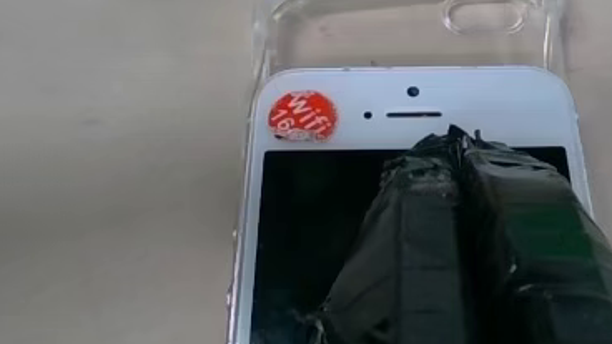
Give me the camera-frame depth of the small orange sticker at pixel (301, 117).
~11.0 cm
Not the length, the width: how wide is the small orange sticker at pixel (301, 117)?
~1.2 cm
